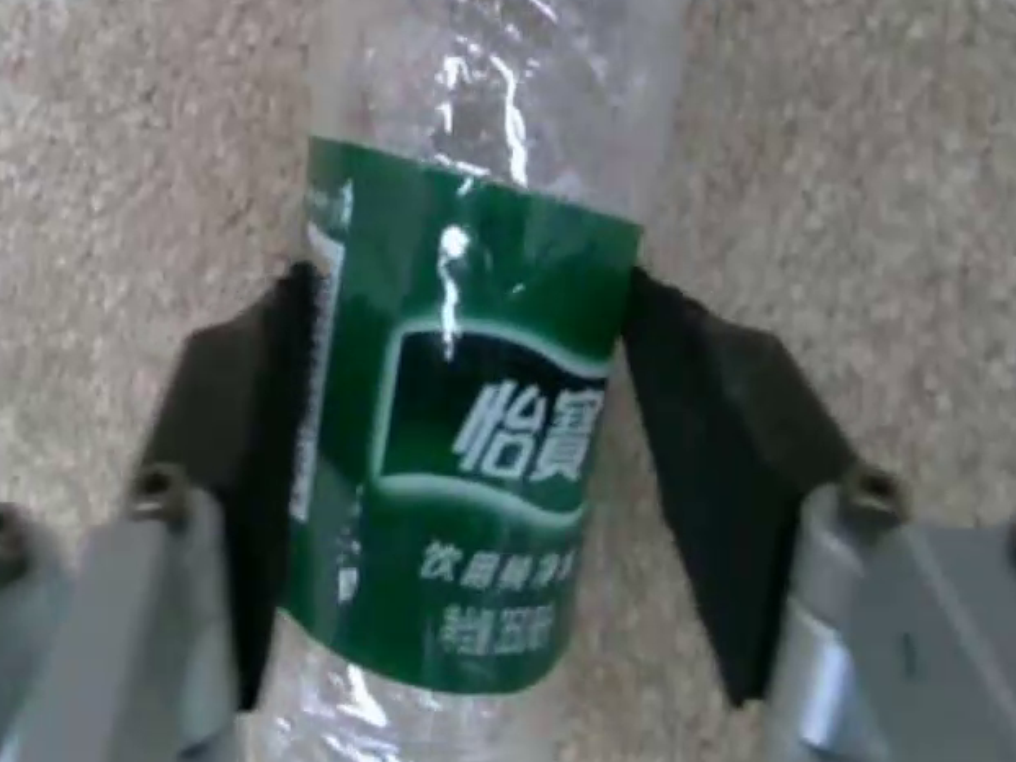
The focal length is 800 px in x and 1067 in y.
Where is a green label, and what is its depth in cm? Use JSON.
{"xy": [474, 293], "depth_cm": 11.3}
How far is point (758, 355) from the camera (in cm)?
10.5
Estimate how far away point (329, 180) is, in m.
0.123
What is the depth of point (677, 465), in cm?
11.4
